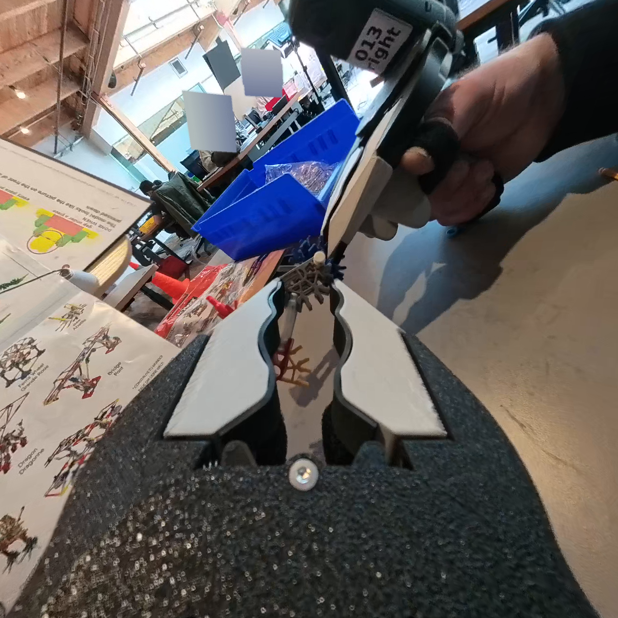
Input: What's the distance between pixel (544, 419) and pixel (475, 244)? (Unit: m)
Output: I'd say 0.143 m.
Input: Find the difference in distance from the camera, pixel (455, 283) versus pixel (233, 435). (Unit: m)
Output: It's 0.141 m deeper.
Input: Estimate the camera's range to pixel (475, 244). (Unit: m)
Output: It's about 0.218 m away.
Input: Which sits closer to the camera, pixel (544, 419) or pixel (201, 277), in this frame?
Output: Pixel (544, 419) is nearer the lens.
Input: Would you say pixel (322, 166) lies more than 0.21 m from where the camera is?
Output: Yes
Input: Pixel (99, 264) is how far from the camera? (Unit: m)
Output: About 0.255 m.
